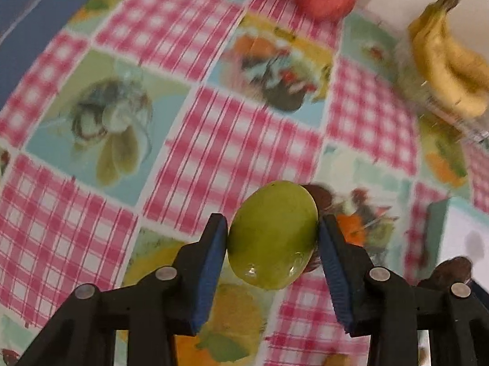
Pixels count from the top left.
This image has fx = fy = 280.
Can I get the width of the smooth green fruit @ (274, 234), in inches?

1.4 in

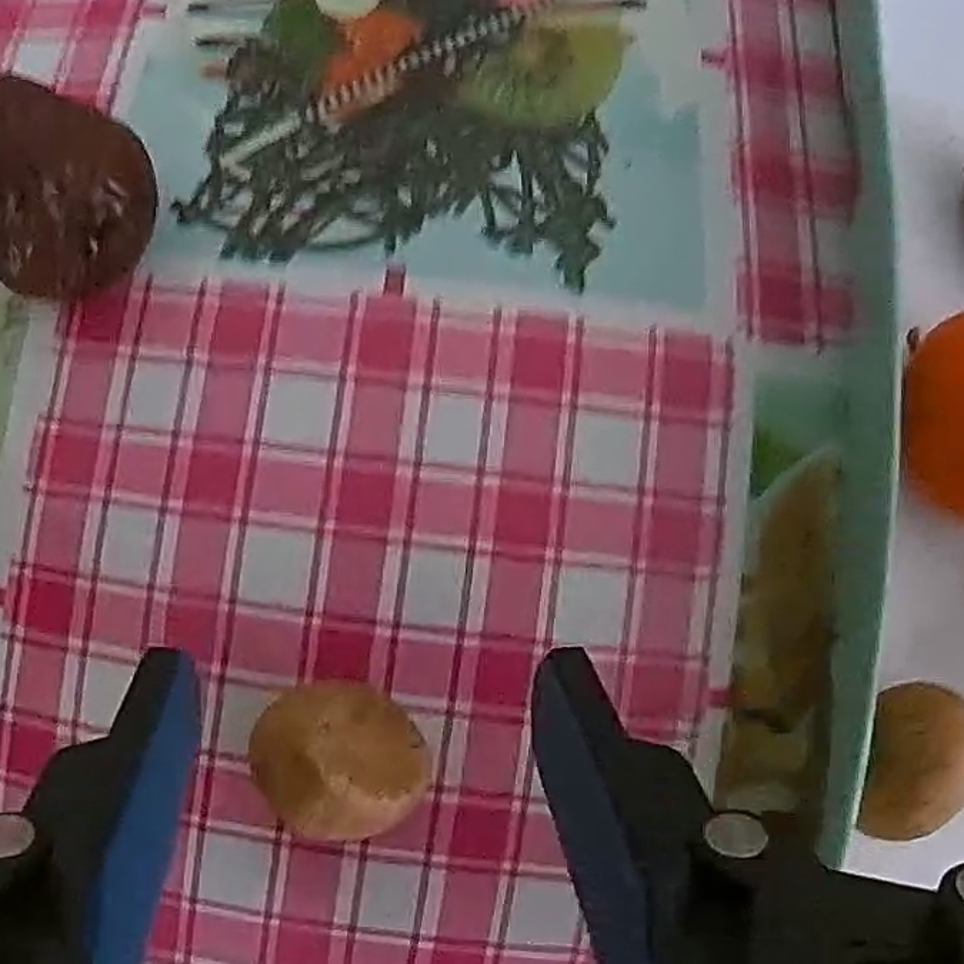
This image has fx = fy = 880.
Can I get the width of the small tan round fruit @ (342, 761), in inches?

1.1 in

